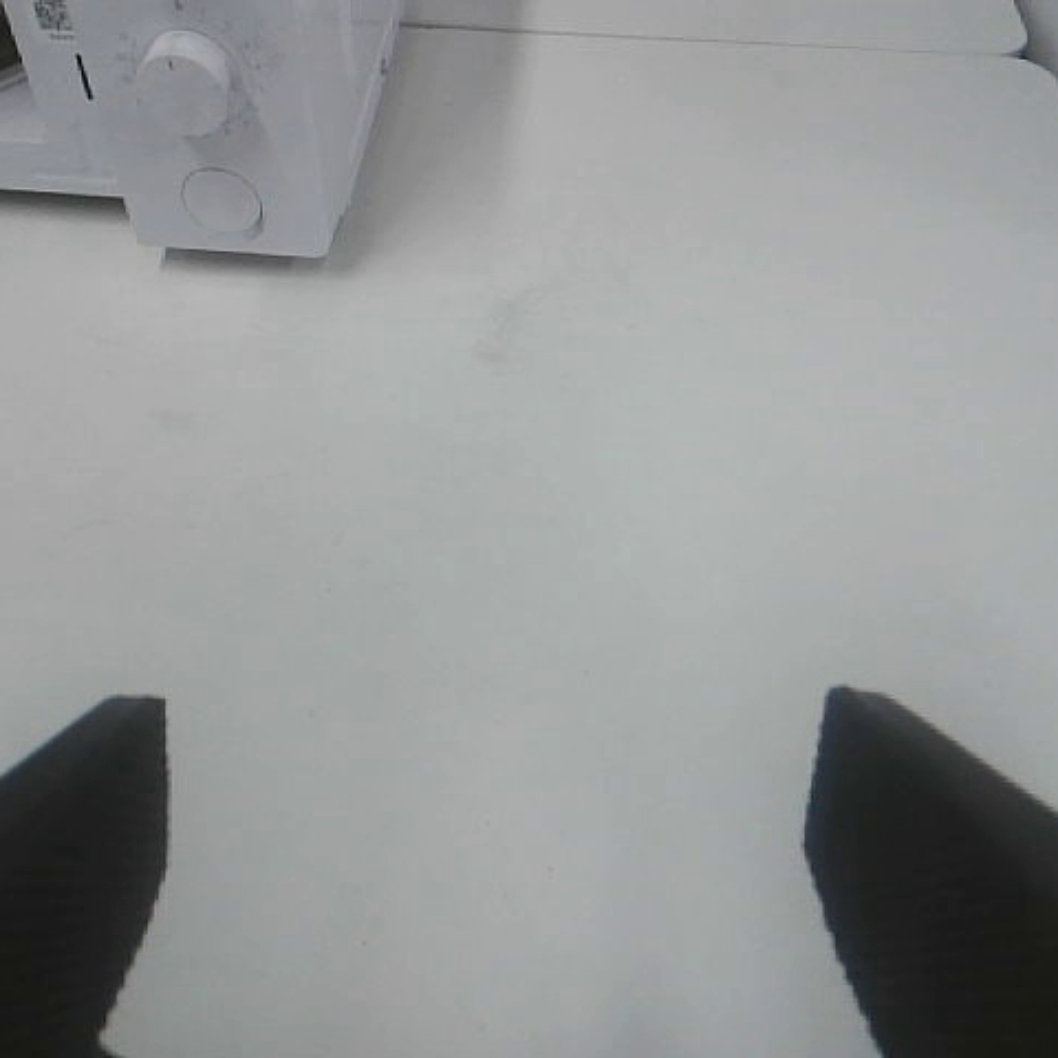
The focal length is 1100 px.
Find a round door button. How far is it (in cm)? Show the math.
Location: (184, 71)
Edge pixels: (135, 83), (230, 83)
Size in pixels = 230 − 135 = 95 px
True size ≈ 3.7 cm
Distance from the camera = focal length × true size ÷ size in pixels = 1100 × 3.7 ÷ 95 = 42.8 cm
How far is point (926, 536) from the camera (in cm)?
41.8
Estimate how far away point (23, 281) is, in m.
0.511
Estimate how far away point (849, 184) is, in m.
0.561
